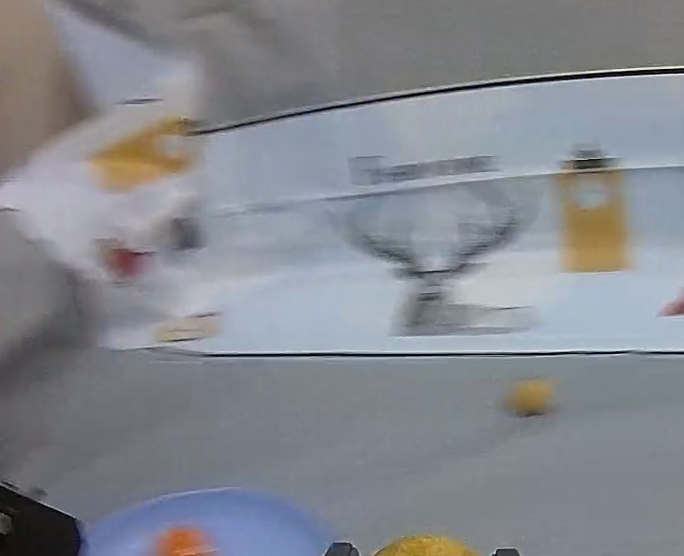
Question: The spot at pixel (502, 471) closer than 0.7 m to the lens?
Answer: Yep.

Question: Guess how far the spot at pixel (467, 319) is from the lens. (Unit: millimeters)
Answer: 615 mm.

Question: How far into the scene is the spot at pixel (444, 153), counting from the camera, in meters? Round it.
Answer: 0.67 m.

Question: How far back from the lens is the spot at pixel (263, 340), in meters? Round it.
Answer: 0.65 m.

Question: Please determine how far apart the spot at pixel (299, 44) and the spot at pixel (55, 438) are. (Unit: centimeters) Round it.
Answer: 43 cm.

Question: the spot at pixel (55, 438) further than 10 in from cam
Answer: Yep.

